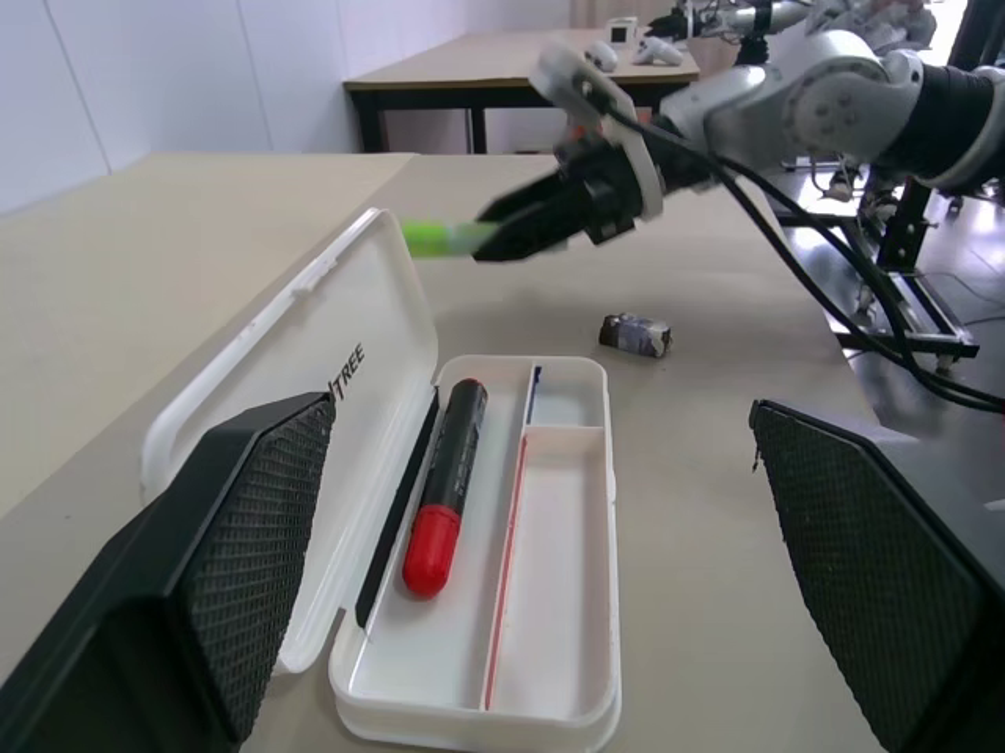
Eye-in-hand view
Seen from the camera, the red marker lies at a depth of 25cm.
